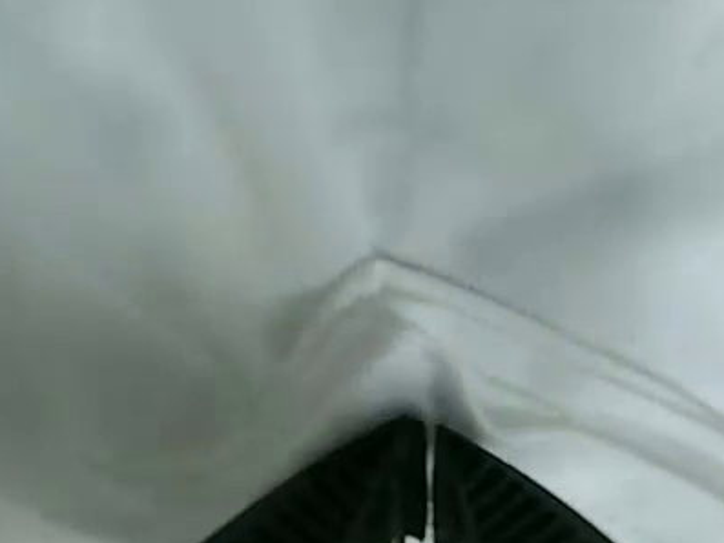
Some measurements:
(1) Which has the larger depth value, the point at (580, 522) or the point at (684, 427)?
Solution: point at (684, 427)
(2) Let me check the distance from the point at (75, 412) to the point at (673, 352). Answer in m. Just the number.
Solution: 0.092
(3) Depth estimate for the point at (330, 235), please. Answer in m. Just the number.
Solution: 0.124
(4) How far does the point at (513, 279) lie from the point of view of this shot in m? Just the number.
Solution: 0.127
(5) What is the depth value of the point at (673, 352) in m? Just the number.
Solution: 0.129
